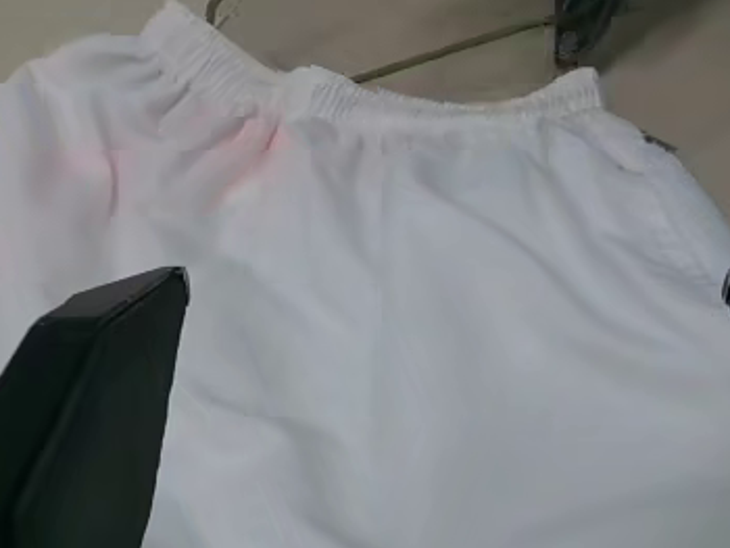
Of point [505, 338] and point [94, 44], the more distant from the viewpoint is point [94, 44].
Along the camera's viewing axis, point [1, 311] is 34 cm out.
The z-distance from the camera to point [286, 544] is 23 cm.
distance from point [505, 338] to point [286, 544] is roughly 9 cm
